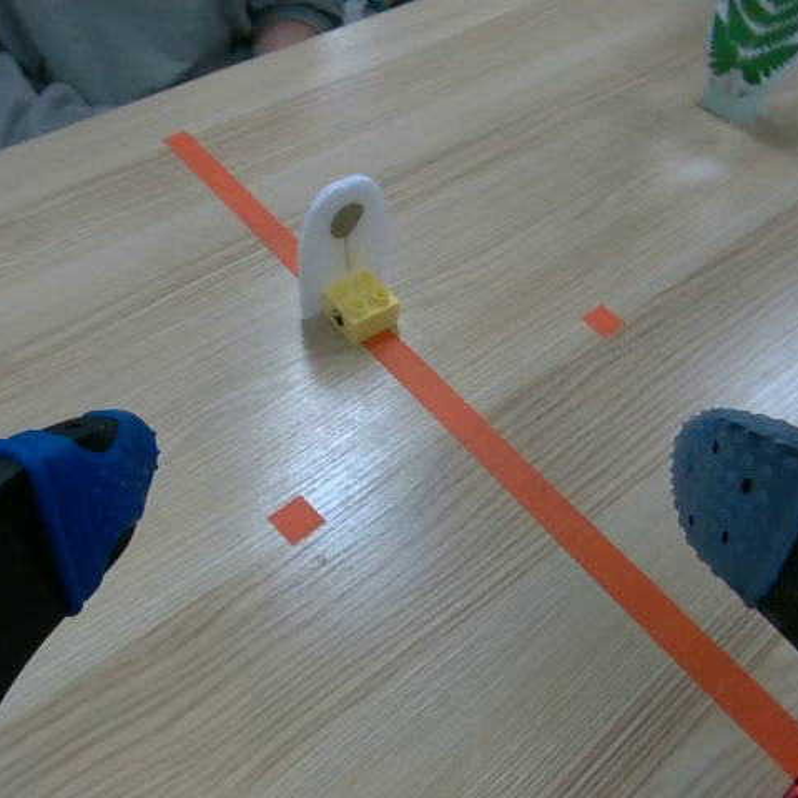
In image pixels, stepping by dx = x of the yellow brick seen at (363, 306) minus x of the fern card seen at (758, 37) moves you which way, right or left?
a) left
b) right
a
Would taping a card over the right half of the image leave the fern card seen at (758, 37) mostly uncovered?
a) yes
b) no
b
